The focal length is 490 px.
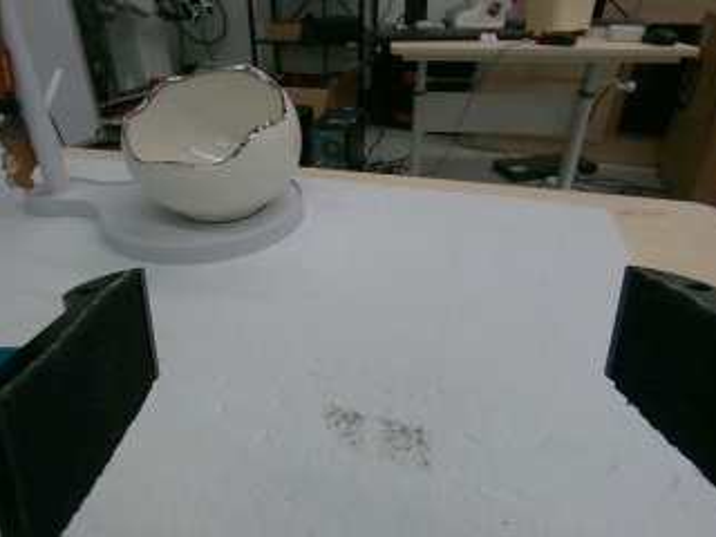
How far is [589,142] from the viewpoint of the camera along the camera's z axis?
7.811 ft

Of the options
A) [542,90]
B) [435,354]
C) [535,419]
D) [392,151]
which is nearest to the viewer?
[535,419]

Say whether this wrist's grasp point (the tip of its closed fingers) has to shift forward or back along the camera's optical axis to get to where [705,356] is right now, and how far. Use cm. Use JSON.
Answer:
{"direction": "back", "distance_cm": 3.6}

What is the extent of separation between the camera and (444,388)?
25.0 centimetres

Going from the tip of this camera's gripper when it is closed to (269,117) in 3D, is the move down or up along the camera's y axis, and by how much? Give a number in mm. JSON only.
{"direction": "up", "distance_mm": 127}

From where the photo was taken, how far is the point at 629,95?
2.263 meters

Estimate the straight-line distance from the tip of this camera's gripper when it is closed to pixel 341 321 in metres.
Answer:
0.184

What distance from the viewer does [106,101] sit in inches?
101.19

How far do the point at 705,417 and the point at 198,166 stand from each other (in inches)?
12.07

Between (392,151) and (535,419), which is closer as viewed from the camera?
(535,419)

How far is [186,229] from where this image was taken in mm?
365

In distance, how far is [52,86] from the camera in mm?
409

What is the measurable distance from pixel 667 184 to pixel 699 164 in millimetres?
305

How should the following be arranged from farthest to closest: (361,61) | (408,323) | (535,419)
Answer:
(361,61) → (408,323) → (535,419)

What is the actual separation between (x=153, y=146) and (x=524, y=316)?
0.304 meters

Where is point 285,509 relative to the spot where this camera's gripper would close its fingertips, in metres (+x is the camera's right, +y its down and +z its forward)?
(-0.031, 0.089, 0.079)

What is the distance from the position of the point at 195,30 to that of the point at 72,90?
1.126 meters

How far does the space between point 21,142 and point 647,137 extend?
2.572 metres

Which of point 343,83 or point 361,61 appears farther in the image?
point 361,61

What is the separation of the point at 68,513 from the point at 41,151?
0.433 meters

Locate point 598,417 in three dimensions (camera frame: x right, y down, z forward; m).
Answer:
(0.114, 0.071, 0.237)

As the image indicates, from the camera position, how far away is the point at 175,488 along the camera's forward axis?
0.645ft

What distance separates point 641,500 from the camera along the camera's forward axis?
0.201m

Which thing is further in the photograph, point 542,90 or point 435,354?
point 542,90

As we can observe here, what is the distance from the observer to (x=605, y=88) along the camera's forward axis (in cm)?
227.5

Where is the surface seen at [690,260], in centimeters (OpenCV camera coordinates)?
(26.5, -0.6, 40.3)

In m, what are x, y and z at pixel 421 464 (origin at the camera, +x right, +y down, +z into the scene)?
(0.027, 0.085, 0.212)
